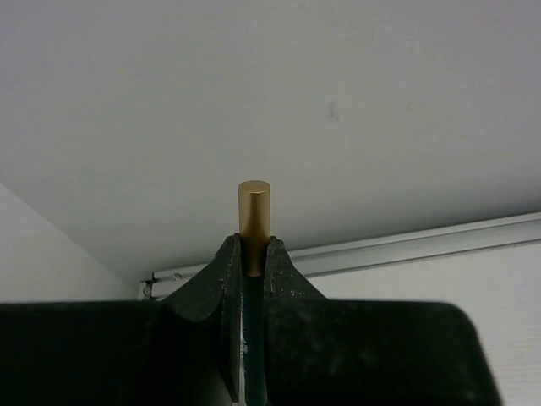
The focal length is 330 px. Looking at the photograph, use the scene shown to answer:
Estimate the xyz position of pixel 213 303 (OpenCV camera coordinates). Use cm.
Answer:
(-1.4, 2.3, 7.7)

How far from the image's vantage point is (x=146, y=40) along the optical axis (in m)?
0.271

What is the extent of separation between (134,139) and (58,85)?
3.17 inches

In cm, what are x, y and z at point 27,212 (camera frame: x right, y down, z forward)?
(-30.3, 1.1, 40.4)

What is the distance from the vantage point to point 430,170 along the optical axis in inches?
16.12

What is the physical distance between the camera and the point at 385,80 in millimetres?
313

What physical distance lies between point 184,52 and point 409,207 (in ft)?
1.146

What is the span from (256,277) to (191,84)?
229 mm

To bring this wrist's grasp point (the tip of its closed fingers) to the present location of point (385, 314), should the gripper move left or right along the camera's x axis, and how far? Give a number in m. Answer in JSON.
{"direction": "right", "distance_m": 0.018}

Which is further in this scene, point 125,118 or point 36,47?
point 125,118

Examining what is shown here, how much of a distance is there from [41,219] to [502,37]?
0.545 metres

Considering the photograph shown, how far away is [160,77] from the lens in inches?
11.66

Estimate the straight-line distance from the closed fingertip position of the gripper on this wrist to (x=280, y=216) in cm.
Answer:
30.9

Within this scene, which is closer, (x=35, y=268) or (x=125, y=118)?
(x=125, y=118)

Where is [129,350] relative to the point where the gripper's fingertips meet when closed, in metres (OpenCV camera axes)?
(-0.008, -0.004, -0.117)

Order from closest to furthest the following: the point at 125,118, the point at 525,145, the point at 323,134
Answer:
the point at 125,118, the point at 323,134, the point at 525,145

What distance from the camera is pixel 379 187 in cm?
42.7

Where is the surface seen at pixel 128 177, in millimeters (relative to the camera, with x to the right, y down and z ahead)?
(-169, -31, 386)

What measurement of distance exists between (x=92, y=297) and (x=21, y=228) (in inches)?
5.94

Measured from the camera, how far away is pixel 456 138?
373 mm

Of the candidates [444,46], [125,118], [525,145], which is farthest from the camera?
[525,145]

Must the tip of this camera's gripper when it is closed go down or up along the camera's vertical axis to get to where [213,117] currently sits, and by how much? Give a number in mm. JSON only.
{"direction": "up", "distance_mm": 105}

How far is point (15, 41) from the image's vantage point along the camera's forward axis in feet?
0.870

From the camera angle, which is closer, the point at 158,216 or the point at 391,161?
the point at 391,161

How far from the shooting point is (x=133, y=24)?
26.2 centimetres

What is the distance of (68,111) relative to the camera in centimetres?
31.5

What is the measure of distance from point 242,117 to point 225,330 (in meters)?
0.290
